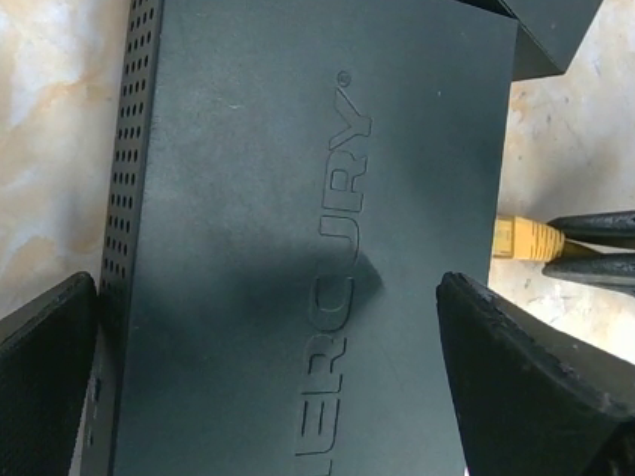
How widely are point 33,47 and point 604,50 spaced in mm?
193

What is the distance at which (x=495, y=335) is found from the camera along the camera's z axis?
115mm

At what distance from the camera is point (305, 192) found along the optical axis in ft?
0.485

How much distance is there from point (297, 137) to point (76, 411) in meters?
0.074

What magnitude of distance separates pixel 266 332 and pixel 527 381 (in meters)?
0.062

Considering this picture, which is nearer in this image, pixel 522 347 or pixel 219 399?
pixel 522 347

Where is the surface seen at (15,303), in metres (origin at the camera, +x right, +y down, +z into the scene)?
(-0.068, 0.015, 0.142)

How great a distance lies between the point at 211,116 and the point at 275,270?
0.121 feet

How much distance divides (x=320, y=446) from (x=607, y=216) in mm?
114

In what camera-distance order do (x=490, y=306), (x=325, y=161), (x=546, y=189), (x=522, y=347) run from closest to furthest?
(x=522, y=347) → (x=490, y=306) → (x=325, y=161) → (x=546, y=189)

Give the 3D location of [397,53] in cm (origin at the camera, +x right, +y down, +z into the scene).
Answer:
(1.9, -4.5, 15.7)

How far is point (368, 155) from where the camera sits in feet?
0.512

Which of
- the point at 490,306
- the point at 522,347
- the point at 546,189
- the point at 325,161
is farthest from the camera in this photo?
the point at 546,189

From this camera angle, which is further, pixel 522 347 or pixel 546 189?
pixel 546 189

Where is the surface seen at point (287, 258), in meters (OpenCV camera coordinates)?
(-0.007, 0.004, 0.147)

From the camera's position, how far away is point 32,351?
4.12 inches

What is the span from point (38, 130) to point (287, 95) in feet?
0.185

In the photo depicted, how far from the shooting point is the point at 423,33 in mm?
161

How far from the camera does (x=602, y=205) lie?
24.3cm

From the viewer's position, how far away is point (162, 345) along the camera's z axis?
0.134 metres

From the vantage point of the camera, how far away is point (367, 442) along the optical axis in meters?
0.165

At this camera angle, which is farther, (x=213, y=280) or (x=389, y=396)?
(x=389, y=396)

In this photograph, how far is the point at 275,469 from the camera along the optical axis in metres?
0.152
